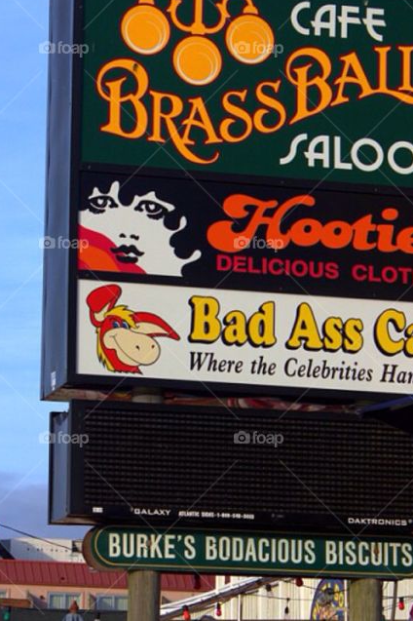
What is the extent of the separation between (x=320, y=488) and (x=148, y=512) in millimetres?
1475

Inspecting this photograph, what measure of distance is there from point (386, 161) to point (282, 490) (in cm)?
312

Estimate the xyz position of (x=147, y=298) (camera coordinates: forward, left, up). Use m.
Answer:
(15.50, 0.49, 0.10)

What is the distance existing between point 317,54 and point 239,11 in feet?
2.56

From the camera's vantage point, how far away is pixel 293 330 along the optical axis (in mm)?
15802

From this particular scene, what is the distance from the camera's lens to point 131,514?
14850mm

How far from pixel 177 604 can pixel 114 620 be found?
2032 centimetres

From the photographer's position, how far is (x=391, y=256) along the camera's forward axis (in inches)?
635

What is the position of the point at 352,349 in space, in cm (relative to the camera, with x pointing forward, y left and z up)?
(1591, -124, -33)

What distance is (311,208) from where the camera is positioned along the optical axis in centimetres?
1601

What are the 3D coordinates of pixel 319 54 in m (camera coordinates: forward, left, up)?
(16.51, -0.99, 2.24)

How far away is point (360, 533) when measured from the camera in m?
15.4

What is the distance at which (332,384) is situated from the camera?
15.8m

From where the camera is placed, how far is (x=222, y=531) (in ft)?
49.7

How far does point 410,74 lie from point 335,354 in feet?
8.85

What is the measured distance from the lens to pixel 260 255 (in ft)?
51.9

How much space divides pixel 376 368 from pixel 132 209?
248 cm

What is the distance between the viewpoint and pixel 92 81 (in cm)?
1585
